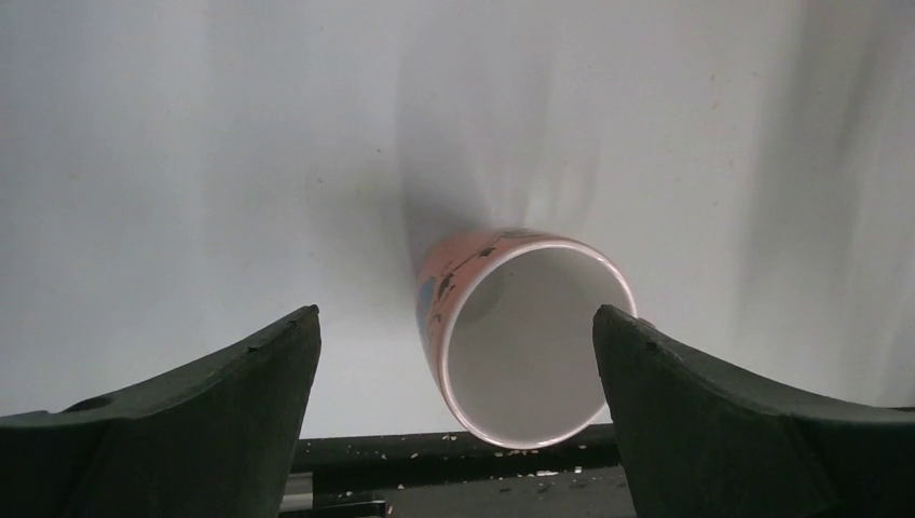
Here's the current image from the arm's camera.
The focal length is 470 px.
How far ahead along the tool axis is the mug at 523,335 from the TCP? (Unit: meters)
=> Along where the gripper points, the separation between its tips and the mug at 523,335 is 0.040m.
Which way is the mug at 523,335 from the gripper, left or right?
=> Aligning the TCP with the mug at 523,335 requires a shift to the right.
